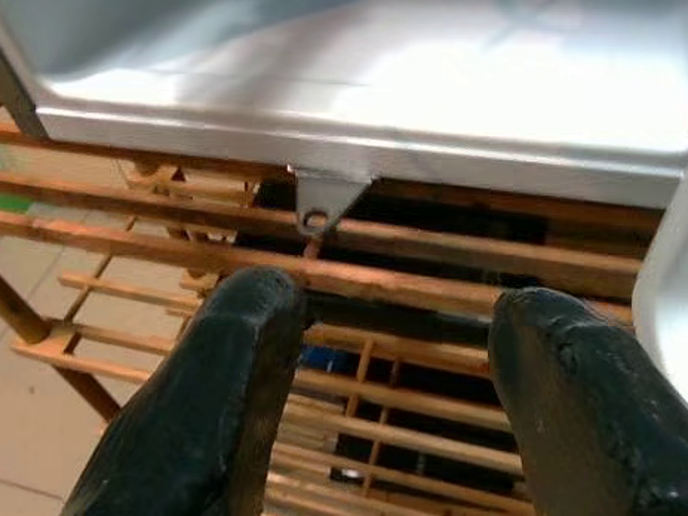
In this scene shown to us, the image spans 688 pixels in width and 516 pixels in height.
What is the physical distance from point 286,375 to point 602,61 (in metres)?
0.29

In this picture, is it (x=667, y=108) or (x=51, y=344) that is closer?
(x=667, y=108)

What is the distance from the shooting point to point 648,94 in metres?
0.29

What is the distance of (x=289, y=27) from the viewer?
0.36 meters

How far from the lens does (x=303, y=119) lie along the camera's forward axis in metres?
0.30

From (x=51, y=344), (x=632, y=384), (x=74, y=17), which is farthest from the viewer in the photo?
(x=51, y=344)

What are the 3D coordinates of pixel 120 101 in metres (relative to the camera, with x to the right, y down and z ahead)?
(-0.123, -0.086, 0.329)

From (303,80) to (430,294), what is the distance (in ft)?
0.45

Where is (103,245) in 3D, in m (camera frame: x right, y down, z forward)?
(-0.133, -0.007, 0.330)

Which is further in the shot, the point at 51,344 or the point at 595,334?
the point at 51,344

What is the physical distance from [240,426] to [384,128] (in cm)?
25.5

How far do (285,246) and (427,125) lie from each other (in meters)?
0.10

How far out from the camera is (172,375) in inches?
2.63

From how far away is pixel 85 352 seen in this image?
0.52m

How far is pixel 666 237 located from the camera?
0.678ft

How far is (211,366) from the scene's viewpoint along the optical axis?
6.8 cm

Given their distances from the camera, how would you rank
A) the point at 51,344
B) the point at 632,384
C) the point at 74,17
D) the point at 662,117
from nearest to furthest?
the point at 632,384, the point at 662,117, the point at 74,17, the point at 51,344

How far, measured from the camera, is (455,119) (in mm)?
299

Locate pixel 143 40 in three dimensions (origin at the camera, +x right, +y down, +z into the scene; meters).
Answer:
(-0.122, -0.132, 0.363)

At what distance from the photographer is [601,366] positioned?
0.07 meters

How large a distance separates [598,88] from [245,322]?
27.7 centimetres
